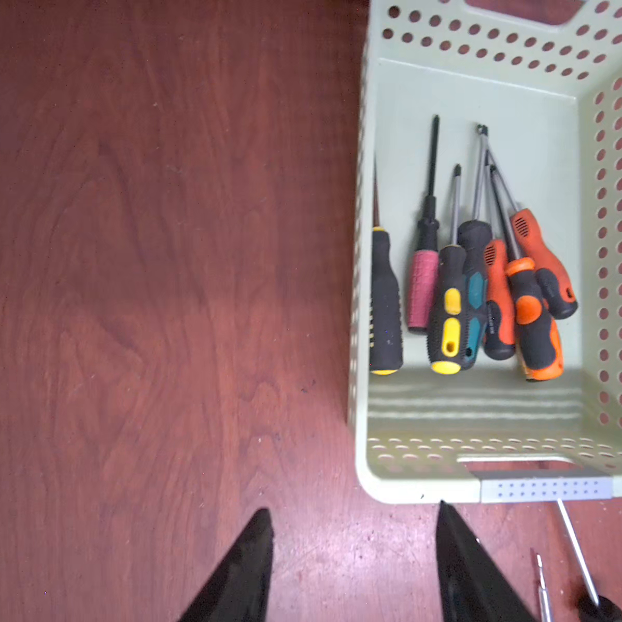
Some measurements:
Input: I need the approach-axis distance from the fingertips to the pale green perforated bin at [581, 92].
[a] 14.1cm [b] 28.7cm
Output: [b] 28.7cm
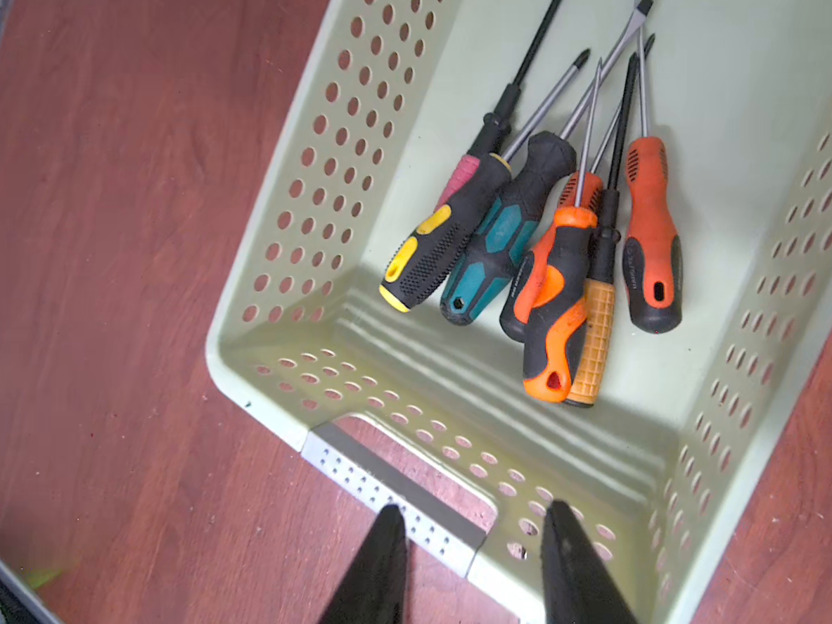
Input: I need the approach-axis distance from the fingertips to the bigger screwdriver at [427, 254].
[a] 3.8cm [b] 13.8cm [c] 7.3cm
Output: [b] 13.8cm
